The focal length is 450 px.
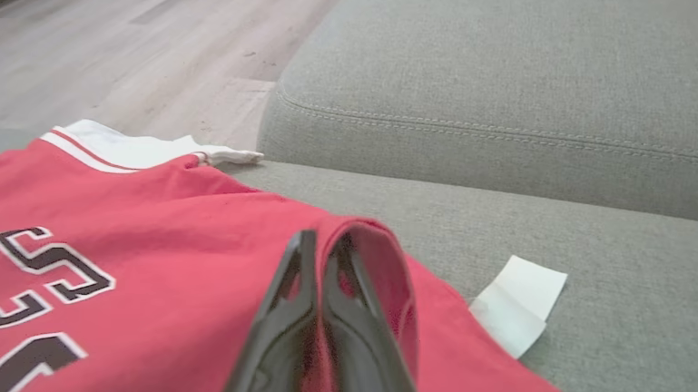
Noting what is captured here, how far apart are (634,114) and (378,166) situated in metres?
0.204

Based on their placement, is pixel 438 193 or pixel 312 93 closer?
pixel 438 193

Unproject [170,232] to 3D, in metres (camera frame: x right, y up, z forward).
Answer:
(-0.091, -0.019, 0.220)

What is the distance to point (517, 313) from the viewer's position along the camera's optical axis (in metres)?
0.189

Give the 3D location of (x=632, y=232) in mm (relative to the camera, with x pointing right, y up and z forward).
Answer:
(146, -19, 241)

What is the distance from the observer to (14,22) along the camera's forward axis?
5.350 ft

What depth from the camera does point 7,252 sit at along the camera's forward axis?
0.208 m

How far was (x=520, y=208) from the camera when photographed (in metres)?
0.258

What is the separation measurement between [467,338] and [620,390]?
0.185 ft

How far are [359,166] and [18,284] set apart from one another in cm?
28.3

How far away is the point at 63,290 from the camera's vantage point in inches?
7.78

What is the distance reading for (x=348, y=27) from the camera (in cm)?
50.0

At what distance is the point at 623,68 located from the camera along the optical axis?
0.393m

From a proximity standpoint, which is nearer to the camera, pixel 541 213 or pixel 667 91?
pixel 541 213

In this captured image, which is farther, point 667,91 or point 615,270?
point 667,91

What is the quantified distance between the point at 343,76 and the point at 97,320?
1.036 feet

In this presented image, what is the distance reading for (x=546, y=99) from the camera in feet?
1.254
